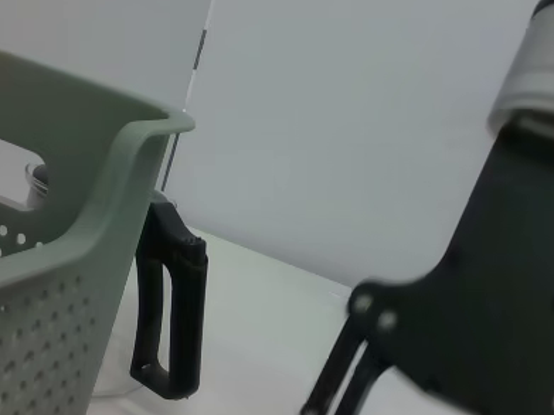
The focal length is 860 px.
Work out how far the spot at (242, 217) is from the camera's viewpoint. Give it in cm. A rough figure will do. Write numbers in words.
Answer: ninety-three centimetres
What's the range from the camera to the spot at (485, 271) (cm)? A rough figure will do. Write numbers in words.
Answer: twenty-nine centimetres
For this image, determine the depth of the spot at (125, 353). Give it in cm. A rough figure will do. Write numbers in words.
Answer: fifty-seven centimetres
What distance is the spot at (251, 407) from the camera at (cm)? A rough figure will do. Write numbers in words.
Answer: fifty-five centimetres
